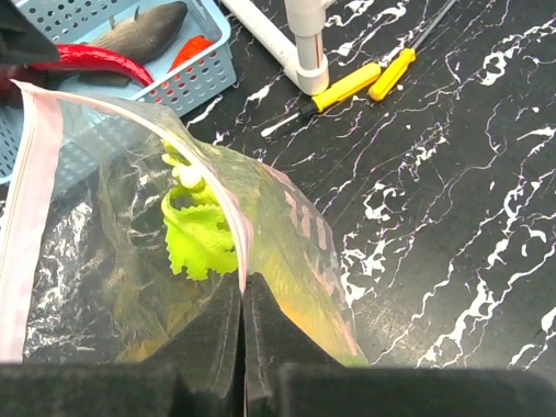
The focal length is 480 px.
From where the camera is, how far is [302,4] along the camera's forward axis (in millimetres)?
396

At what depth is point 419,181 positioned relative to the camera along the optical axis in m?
0.493

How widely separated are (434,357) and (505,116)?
10.02 inches

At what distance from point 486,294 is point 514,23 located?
300 mm

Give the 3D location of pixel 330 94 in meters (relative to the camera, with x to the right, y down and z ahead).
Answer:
(0.056, -0.122, 0.521)

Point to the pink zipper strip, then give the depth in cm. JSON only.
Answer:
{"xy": [19, 216], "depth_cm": 18.2}

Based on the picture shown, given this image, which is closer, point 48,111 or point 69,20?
point 48,111

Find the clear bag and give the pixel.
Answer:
[112, 237]

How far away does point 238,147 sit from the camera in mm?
535

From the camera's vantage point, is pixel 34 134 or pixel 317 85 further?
pixel 317 85

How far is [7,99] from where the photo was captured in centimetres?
54.6

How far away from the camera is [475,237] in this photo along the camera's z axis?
46.7cm

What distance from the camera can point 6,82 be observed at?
0.528m

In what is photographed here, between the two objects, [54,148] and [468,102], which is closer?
[54,148]

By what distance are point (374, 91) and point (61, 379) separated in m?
0.515

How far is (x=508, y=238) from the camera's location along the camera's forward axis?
1.518 feet

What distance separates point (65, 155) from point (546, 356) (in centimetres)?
42.7

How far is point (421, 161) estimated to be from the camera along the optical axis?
50.0 centimetres

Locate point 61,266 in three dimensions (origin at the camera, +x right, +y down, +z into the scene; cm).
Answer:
(-9.1, 2.4, 19.3)
